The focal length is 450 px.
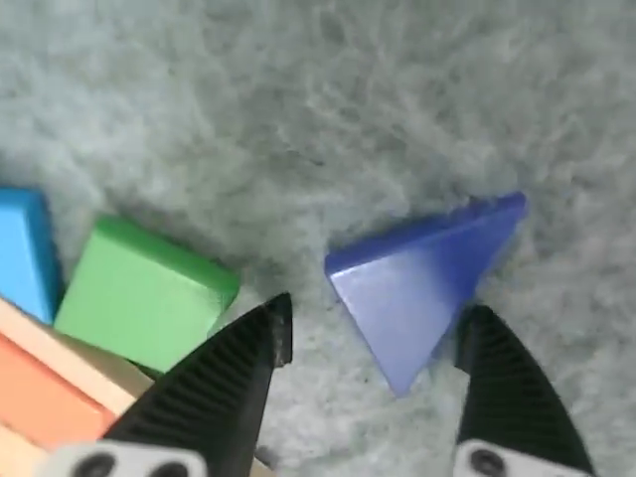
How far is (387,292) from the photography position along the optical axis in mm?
111

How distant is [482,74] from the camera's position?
8.9 cm

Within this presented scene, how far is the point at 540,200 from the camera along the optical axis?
4.05 inches

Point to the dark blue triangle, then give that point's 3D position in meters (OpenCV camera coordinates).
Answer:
(423,273), at (0.027, 0.010, 0.109)

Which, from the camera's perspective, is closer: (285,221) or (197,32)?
(197,32)

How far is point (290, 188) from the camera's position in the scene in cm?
10.4

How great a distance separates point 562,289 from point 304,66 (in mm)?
85

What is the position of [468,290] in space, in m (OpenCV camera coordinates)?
(0.038, 0.014, 0.112)

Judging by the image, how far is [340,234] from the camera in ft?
0.360

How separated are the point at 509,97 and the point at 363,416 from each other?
104mm

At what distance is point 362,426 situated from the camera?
14.8 centimetres

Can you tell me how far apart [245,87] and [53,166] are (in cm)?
4.9

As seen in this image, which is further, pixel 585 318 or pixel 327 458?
pixel 327 458

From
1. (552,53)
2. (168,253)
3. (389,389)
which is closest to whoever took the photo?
(552,53)

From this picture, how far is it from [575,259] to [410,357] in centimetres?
4.8

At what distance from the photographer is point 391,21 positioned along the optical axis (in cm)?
8.5

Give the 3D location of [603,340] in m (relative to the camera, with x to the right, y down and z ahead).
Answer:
(0.080, 0.029, 0.124)

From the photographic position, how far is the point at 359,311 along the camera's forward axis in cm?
11.4
